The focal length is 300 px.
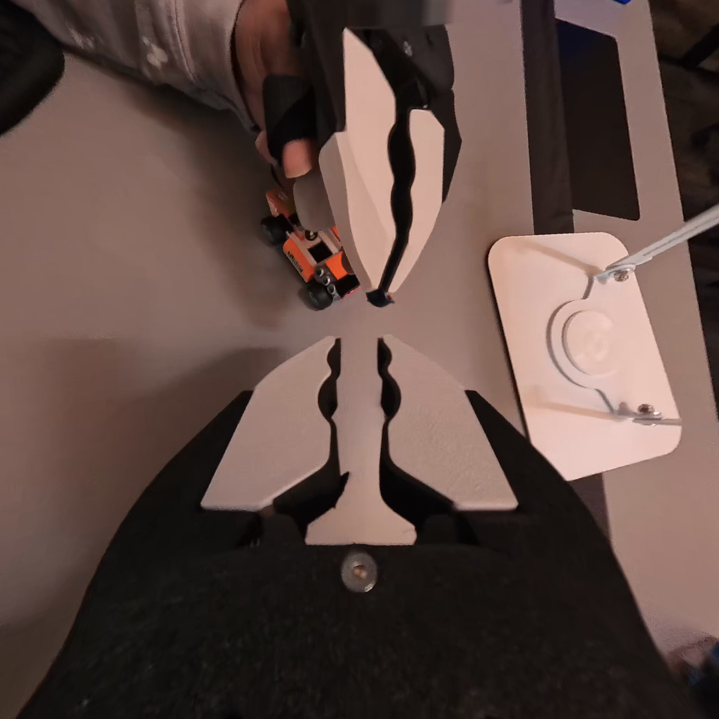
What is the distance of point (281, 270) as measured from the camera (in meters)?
0.247

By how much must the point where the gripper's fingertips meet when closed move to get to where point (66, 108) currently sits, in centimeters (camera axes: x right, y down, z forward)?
(-22.7, -18.7, 9.0)

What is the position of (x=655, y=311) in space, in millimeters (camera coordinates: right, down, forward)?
(310, -50, 316)

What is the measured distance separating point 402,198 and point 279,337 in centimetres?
14.5

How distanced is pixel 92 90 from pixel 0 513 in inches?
12.36

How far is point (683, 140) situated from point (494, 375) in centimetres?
210.6

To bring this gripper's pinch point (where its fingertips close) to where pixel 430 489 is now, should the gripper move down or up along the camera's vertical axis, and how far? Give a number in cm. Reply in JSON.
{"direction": "down", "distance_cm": 3.7}

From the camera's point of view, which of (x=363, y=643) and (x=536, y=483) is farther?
(x=536, y=483)

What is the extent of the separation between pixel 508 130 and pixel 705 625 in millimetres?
500

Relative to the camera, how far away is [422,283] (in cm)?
27.0

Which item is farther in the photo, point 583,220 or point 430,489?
point 583,220

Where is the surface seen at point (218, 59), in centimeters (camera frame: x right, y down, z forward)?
(-8.4, -18.0, 18.1)

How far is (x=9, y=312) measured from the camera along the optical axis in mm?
204

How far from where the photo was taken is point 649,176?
350mm

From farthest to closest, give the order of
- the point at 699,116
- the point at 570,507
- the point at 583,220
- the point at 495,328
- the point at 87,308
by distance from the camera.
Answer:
the point at 699,116, the point at 583,220, the point at 495,328, the point at 87,308, the point at 570,507

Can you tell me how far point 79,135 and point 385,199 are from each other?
0.276 metres

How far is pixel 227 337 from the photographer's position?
0.230 metres

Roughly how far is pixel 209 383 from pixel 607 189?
0.450m

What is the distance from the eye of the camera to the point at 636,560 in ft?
0.862

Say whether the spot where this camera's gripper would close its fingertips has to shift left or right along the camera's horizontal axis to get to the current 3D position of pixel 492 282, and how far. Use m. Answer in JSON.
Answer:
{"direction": "right", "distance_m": 0.124}

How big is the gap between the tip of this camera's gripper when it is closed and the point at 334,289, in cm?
9.3

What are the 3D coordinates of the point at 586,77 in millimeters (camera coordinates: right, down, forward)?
(268, -333, 356)

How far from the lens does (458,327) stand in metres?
0.269

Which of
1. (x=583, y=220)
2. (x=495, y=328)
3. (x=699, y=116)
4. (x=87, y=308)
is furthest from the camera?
(x=699, y=116)

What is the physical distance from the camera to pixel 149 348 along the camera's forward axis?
218 millimetres

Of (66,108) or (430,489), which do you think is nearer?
(430,489)

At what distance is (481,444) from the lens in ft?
0.251
